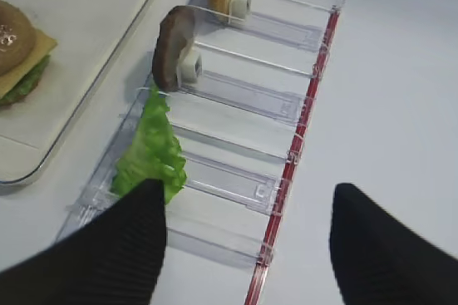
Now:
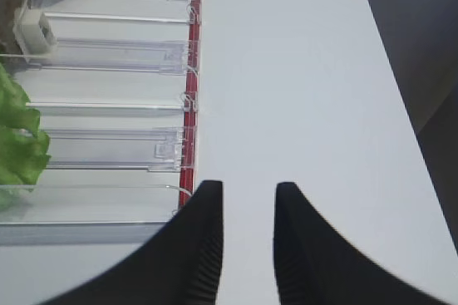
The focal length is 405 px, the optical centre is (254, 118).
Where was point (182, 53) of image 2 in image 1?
[297, 107]
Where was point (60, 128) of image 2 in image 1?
[191, 151]
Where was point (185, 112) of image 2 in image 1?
[287, 163]
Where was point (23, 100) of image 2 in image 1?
[177, 150]
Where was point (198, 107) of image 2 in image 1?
[298, 161]
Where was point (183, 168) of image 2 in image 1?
[273, 213]
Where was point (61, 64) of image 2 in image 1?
[203, 93]
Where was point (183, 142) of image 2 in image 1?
[278, 191]
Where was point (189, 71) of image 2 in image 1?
[299, 125]
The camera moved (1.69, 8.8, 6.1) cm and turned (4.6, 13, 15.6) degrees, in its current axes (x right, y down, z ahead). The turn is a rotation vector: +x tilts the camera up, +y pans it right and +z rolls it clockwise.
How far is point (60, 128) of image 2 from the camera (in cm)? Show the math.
Match in image 1: (191, 151)
Lens distortion: small
With the camera's turn undone = (191, 151) rotated by (-4.6, -13, -15.6) degrees = (108, 217)
Parallax in y = 217 - 128 = 89 px
Pixels from centre = 217 - 118 = 99 px
Depth = (focal length * move down - pixels from centre * move ahead) / parallax = (405 * 8.8 - 99 * 6.1) / 89 = (3564 - 603.9) / 89 = 2960.1 / 89 = 33.3 cm
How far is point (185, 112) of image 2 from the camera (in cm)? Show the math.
Match in image 1: (287, 163)
Lens distortion: small
With the camera's turn undone = (287, 163) rotated by (-4.6, -13, -15.6) degrees = (211, 198)
Parallax in y = 198 - 112 = 86 px
Pixels from centre = 198 - 118 = 80 px
Depth = (focal length * move down - pixels from centre * move ahead) / parallax = (405 * 8.8 - 80 * 6.1) / 86 = (3564 - 488) / 86 = 3076 / 86 = 35.8 cm
